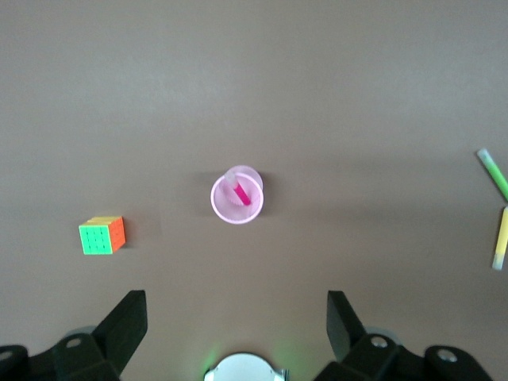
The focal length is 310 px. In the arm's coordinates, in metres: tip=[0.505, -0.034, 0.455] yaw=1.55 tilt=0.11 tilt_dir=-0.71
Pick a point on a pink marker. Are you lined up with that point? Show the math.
Pink marker: at (230, 176)
Spot straight below the gripper: (266, 185)
Error right in the picture: about -0.057 m
Error up in the picture: about 0.031 m
Picture right, in the arm's axes = (cos(yaw), sin(yaw)) = (cos(1.55), sin(1.55)) = (0.021, 1.000)
Picture up, in the arm's axes = (-sin(yaw), cos(yaw)) = (-1.000, 0.021)
Move = error right * picture right + error up * picture up = -0.057 * (0.021, 1.000) + 0.031 * (-1.000, 0.021) = (-0.032, -0.056) m
Target = tip + move = (0.505, -0.034) + (-0.032, -0.056) = (0.473, -0.090) m
Length of the move = sqrt((-0.032)^2 + (-0.056)^2) = 0.064 m
Lined up (within 0.02 m)? 0.064 >= 0.02, so no
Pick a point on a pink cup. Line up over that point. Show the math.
Pink cup: at (228, 205)
Spot straight below the gripper: (266, 185)
Error right in the picture: about -0.073 m
Error up in the picture: about -0.033 m
Picture right, in the arm's axes = (cos(yaw), sin(yaw)) = (cos(1.55), sin(1.55)) = (0.021, 1.000)
Picture up, in the arm's axes = (-sin(yaw), cos(yaw)) = (-1.000, 0.021)
Move = error right * picture right + error up * picture up = -0.073 * (0.021, 1.000) + (-0.033) * (-1.000, 0.021) = (0.031, -0.074) m
Target = tip + move = (0.505, -0.034) + (0.031, -0.074) = (0.536, -0.108) m
Length of the move = sqrt(0.031^2 + (-0.074)^2) = 0.080 m
Already lined up (within 0.02 m)? 0.080 >= 0.02, so no
